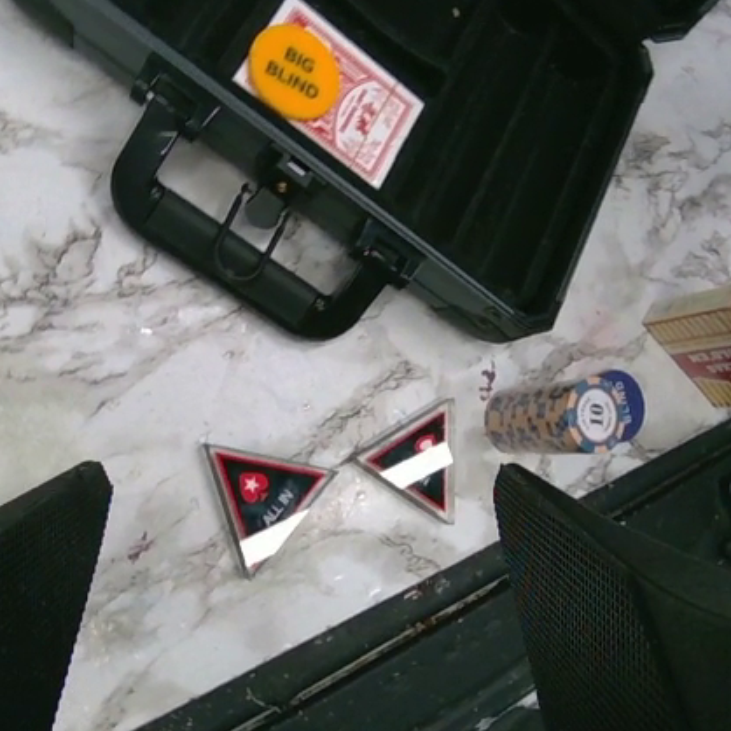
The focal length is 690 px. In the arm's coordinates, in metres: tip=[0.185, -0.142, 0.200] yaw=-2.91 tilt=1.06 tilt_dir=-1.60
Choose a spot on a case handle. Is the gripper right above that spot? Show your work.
Case handle: at (156, 212)
Spot straight below the gripper: (147, 481)
Offset right in the picture ≈ -0.004 m
Offset up in the picture ≈ 0.122 m
Picture right, in the arm's axes = (cos(yaw), sin(yaw)) = (cos(-2.91), sin(-2.91)) = (-0.973, -0.230)
Picture up, in the arm's axes = (-sin(yaw), cos(yaw)) = (0.230, -0.973)
Move = offset right × picture right + offset up × picture up = -0.004 × (-0.973, -0.230) + 0.122 × (0.230, -0.973) = (0.032, -0.118) m
Goal = tip + move = (0.185, -0.142) + (0.032, -0.118) = (0.217, -0.260) m
Distance to move = √(0.032² + (-0.118)²) = 0.122 m
Lined up (within 0.02 m)? 0.122 ≥ 0.02, so no
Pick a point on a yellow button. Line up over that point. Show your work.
Yellow button: at (292, 67)
Spot straight below the gripper: (147, 481)
Offset right in the picture ≈ 0.057 m
Offset up in the picture ≈ 0.203 m
Picture right, in the arm's axes = (cos(yaw), sin(yaw)) = (cos(-2.91), sin(-2.91)) = (-0.973, -0.230)
Picture up, in the arm's axes = (-sin(yaw), cos(yaw)) = (0.230, -0.973)
Move = offset right × picture right + offset up × picture up = 0.057 × (-0.973, -0.230) + 0.203 × (0.230, -0.973) = (-0.009, -0.211) m
Goal = tip + move = (0.185, -0.142) + (-0.009, -0.211) = (0.176, -0.353) m
Distance to move = √((-0.009)² + (-0.211)²) = 0.211 m
Lined up before moving (within 0.02 m)? 0.211 ≥ 0.02, so no
